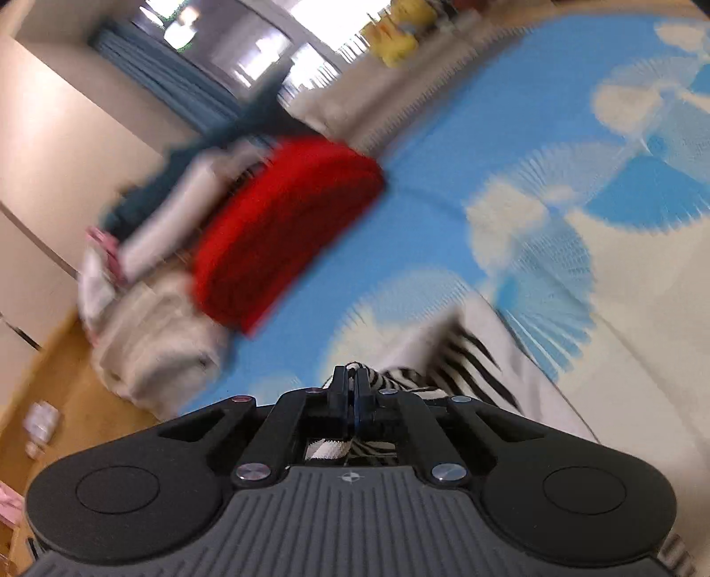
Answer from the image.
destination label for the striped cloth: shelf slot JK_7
> Is the blue sheet at 400,222 at a shallower depth than the point at 470,25?
yes
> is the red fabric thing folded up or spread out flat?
it's folded up into a thick bundle.
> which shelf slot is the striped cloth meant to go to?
it's meant to go to shelf slot JK_7.
> Say the depth of the point at 547,99.
approximately 481 mm
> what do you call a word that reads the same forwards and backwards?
a palindrome
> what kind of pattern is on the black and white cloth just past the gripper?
black and white stripes
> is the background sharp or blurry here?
the background is pretty blurry, while the gripper up close looks sharper.
